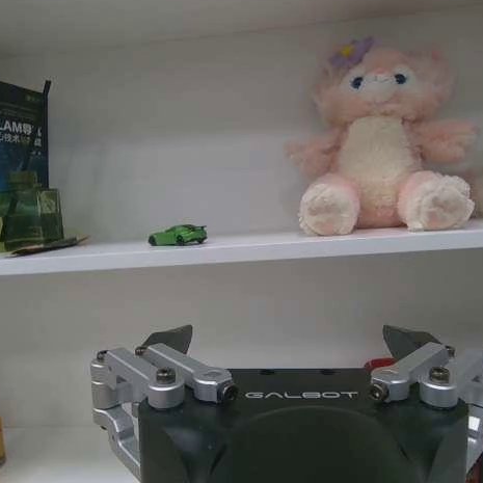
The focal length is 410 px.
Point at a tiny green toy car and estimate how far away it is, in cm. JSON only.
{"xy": [180, 234], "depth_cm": 49.3}
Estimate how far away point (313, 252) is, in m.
0.449
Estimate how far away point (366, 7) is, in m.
0.604
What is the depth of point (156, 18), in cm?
58.9
